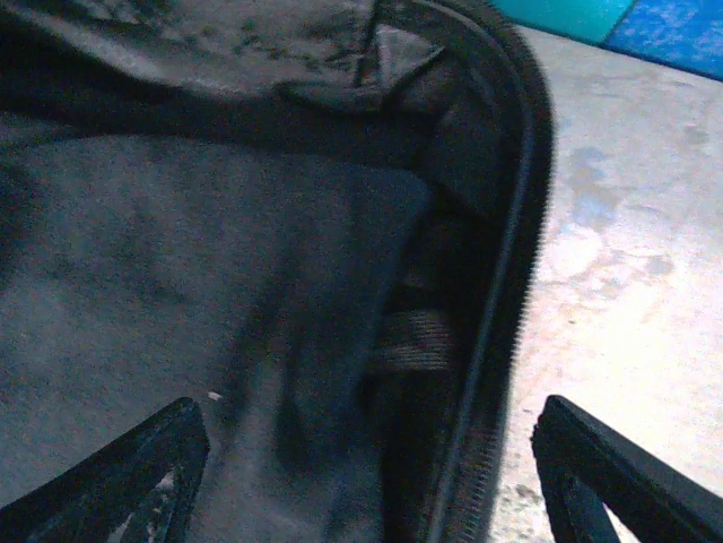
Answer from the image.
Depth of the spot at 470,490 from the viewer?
12.2 centimeters
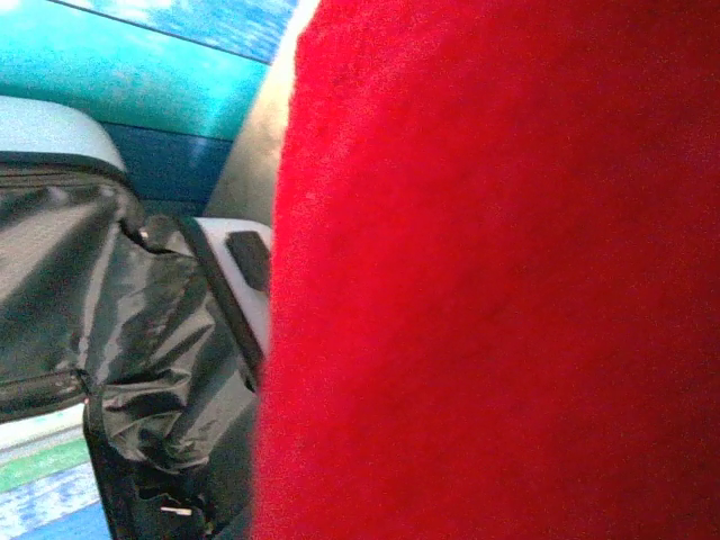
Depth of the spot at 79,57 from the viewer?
32.3 centimeters
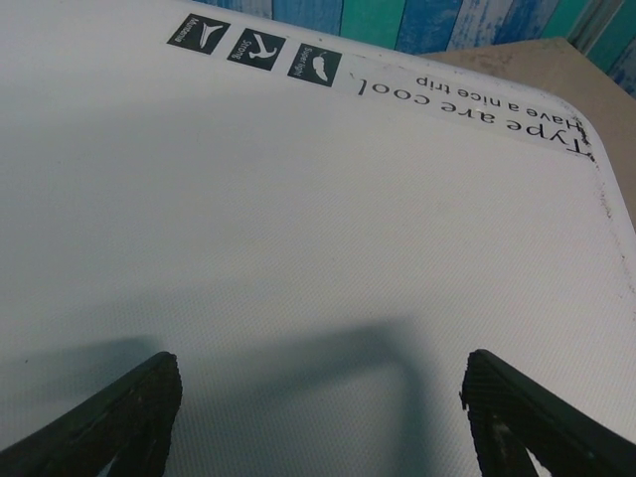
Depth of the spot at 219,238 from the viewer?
11.5 centimeters
